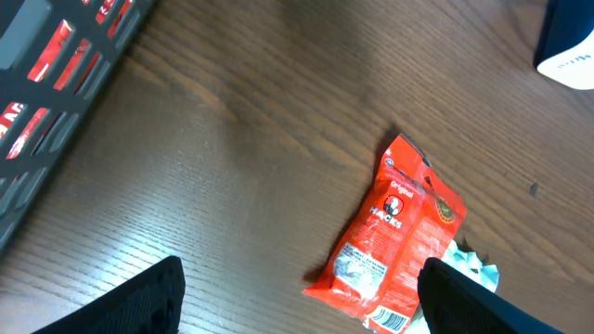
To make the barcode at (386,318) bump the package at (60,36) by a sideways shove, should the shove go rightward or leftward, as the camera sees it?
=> Leftward.
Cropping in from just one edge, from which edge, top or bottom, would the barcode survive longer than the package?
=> Top.
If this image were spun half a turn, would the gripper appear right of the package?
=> No.
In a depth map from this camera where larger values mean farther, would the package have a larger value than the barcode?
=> No.
